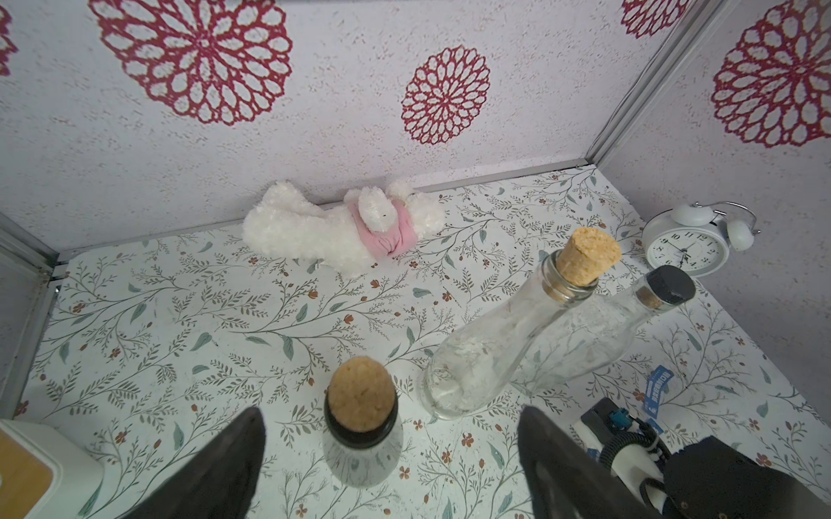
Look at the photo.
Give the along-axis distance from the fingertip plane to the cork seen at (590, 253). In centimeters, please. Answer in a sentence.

Ignoring sideways offset, the cork seen at (590, 253) is ahead of the fingertips along the tool axis by 6.0 centimeters.

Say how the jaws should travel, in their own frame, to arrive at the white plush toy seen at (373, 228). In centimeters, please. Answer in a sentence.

The fingertips will meet the white plush toy seen at (373, 228) after a gripper-frame move of 3.1 centimeters left, 6.2 centimeters down and 31.4 centimeters forward.

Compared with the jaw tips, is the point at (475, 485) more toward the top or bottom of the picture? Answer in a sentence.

The point at (475, 485) is nearer the bottom of the picture than the jaw tips.

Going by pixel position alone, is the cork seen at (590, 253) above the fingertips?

Yes.

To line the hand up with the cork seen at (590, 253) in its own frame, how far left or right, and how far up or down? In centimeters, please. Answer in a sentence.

To center the cork seen at (590, 253) on the tool axis, the gripper moves 9.1 centimeters right and 2.8 centimeters up.

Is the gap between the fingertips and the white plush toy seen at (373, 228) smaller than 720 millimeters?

yes

